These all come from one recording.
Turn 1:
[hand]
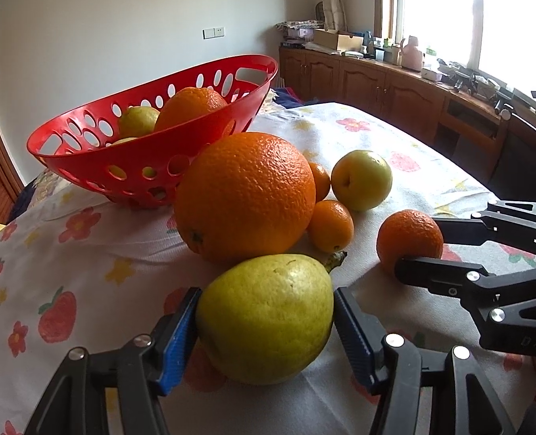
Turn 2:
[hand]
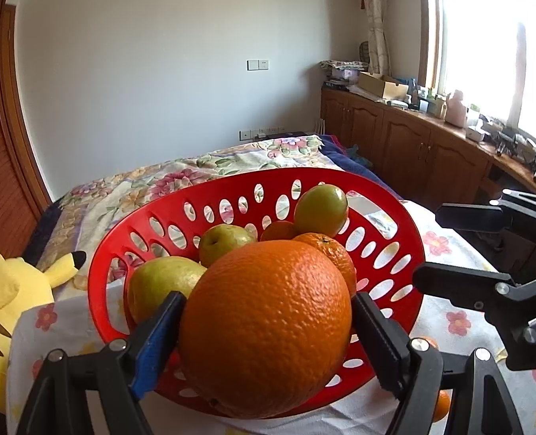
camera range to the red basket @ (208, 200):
0.253 m
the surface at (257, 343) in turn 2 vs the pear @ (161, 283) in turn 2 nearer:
The surface at (257, 343) in turn 2
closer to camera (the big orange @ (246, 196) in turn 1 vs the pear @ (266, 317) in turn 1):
The pear
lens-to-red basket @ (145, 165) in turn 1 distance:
0.133 m
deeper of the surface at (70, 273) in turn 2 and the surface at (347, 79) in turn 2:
The surface at (347, 79) in turn 2
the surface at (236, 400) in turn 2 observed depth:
0.067 m
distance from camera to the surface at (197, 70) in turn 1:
0.269 m
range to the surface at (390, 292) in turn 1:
0.138 m
